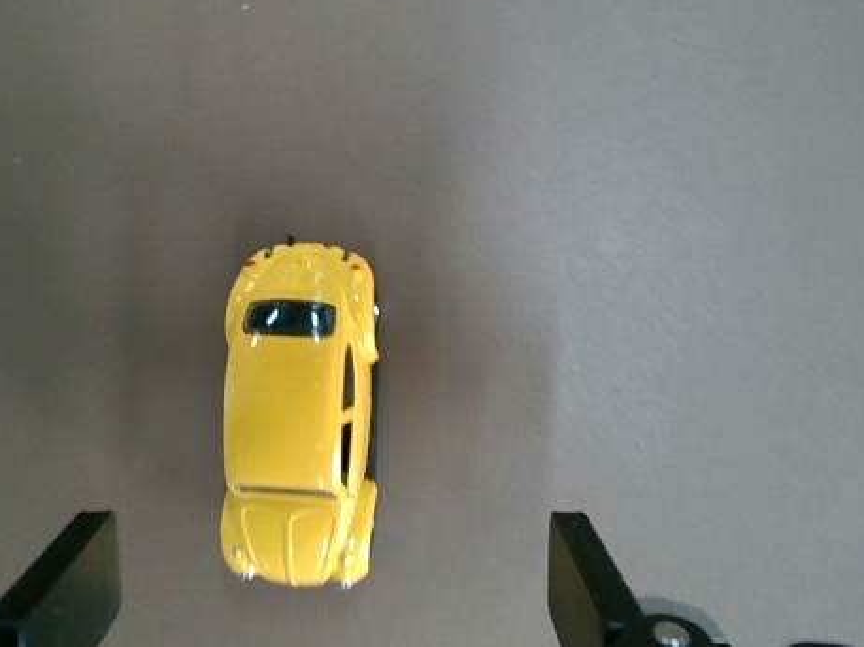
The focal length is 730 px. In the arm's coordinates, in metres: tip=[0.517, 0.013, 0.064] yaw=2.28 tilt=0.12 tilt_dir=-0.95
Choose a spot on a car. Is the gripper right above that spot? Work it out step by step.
Car: pixel (302, 421)
Spot straight below the gripper: (371, 437)
Gap right in the picture ≈ -0.016 m
Gap up in the picture ≈ 0.012 m
Picture right, in the arm's axes = (cos(yaw), sin(yaw)) = (cos(2.28), sin(2.28)) = (-0.651, 0.759)
Picture up, in the arm's axes = (-sin(yaw), cos(yaw)) = (-0.759, -0.651)
Move = gap right × picture right + gap up × picture up = -0.016 × (-0.651, 0.759) + 0.012 × (-0.759, -0.651) = (0.001, -0.020) m
Target = tip + move = (0.517, 0.013) + (0.001, -0.020) = (0.518, -0.007) m
Distance to move = √(0.001² + (-0.020)²) = 0.02002 m
Lined up (within 0.02 m)? 0.02002 ≥ 0.02, so no
